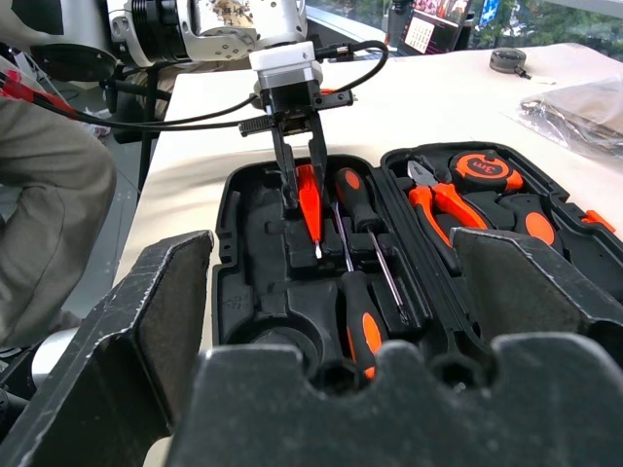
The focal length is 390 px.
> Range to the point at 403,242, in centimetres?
About 28.1 centimetres.
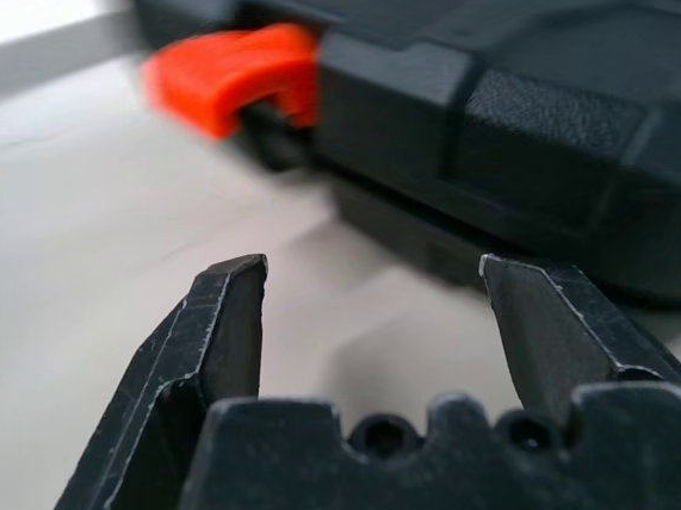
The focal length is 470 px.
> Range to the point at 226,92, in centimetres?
About 10.3 centimetres.
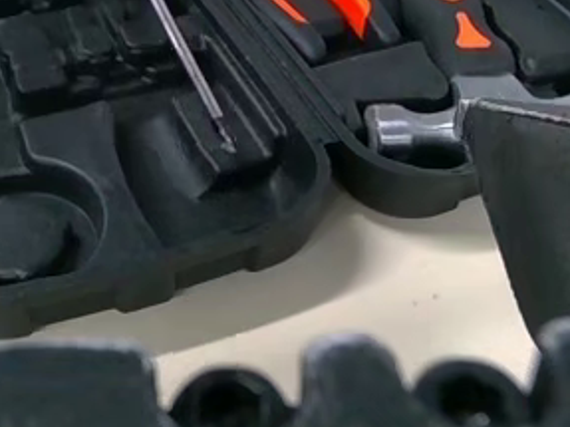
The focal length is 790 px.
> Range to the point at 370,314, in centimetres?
About 25.3 centimetres.
